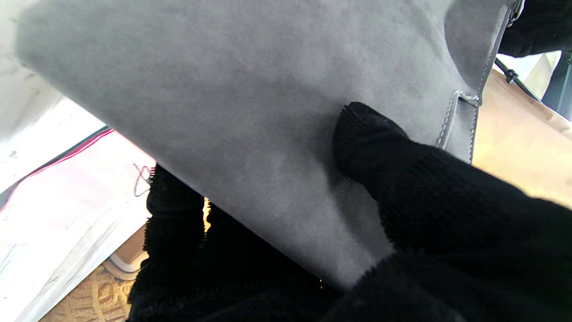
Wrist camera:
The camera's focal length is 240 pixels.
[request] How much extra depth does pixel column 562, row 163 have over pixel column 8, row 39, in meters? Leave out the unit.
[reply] 0.72
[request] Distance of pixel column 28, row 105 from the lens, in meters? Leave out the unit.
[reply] 0.13
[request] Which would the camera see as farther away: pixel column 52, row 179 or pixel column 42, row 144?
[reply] pixel column 52, row 179
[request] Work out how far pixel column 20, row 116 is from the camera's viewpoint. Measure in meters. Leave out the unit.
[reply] 0.13
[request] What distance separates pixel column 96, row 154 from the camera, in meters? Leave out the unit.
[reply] 0.21
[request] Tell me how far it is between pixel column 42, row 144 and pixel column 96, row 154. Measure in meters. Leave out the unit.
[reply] 0.05
